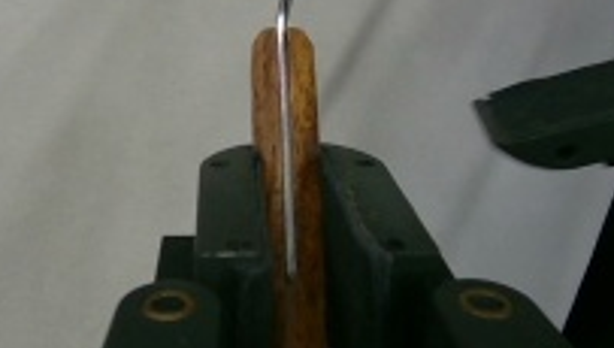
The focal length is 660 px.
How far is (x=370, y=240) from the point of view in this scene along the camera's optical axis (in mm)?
69

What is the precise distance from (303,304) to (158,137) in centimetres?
10.5

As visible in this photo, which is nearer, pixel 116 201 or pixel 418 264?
pixel 418 264

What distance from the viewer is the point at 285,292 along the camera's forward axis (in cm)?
8.2

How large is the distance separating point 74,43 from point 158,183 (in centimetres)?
4.7

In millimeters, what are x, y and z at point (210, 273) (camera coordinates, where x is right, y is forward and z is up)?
(-10, 67, -10)

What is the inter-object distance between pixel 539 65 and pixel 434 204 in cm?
5.9

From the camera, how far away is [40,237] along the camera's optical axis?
160 millimetres

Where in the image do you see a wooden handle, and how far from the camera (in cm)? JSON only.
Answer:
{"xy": [294, 292], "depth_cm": 8.2}

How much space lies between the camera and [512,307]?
0.062 metres

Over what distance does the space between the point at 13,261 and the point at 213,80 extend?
2.83 inches

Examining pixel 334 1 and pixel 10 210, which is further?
pixel 334 1

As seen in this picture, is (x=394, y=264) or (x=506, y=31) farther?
(x=506, y=31)

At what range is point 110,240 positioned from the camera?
0.163 m

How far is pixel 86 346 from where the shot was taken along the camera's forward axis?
0.155 meters

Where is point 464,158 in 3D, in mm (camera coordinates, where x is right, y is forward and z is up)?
(44, 193, 4)

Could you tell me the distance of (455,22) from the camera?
206mm

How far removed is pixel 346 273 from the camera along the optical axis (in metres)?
0.075
